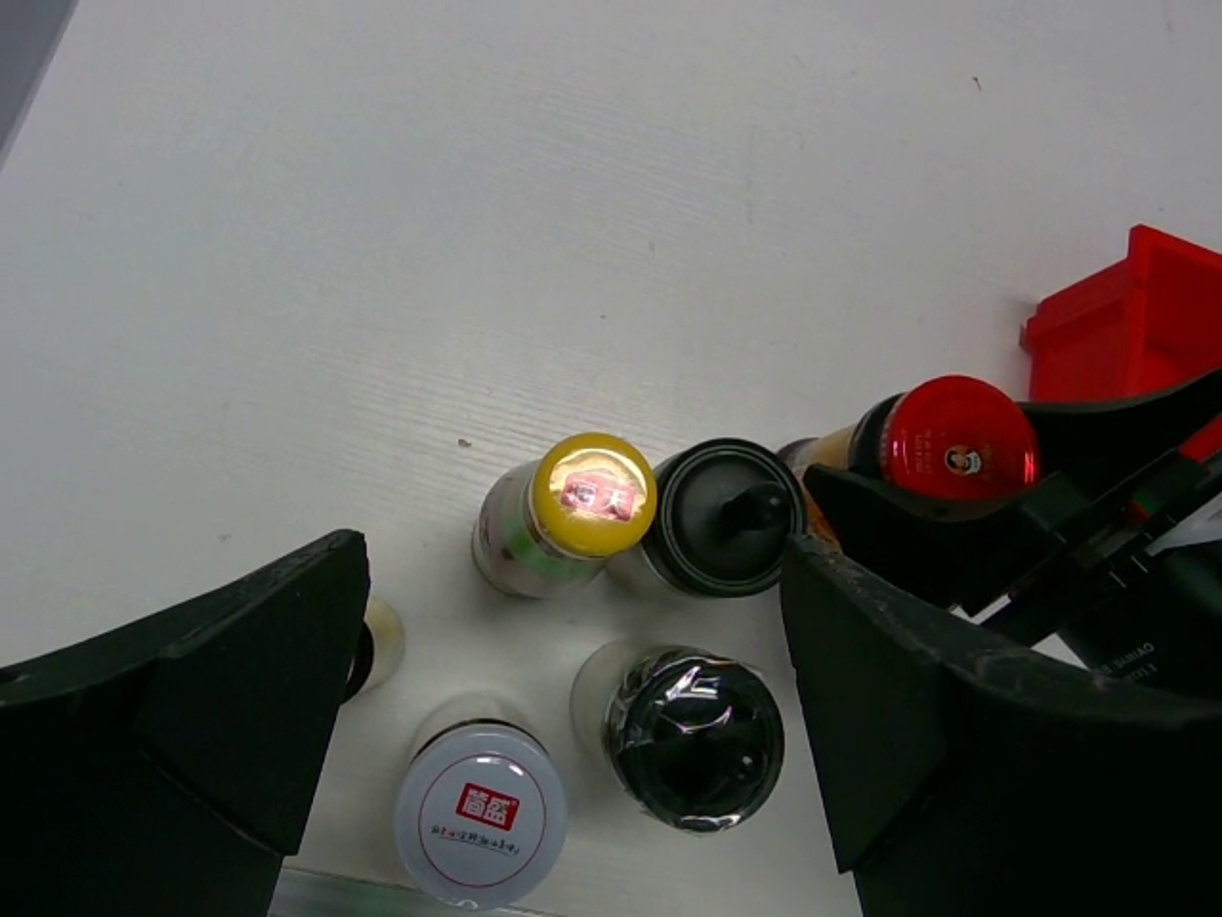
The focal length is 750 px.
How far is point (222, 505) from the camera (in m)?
0.349
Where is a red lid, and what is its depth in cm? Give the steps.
Location: (957, 438)
Endpoints: (881, 438), (1035, 438)
Size in the image = 1035 - 881 = 154 px
Physical size: about 5.8 cm
Depth = focal length * physical size / size in the image = 750 * 5.8 / 154 = 28.2 cm
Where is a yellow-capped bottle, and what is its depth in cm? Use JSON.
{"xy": [575, 507], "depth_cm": 19.1}
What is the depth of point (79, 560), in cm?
33.4
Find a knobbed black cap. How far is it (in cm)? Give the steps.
Location: (732, 501)
Endpoints: (712, 595), (742, 439)
Size in the image = sqrt((742 - 712)^2 + (595 - 439)^2) = 159 px
Physical size: about 6.0 cm
Depth = focal length * physical size / size in the image = 750 * 6.0 / 159 = 28.3 cm
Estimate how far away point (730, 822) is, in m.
0.260
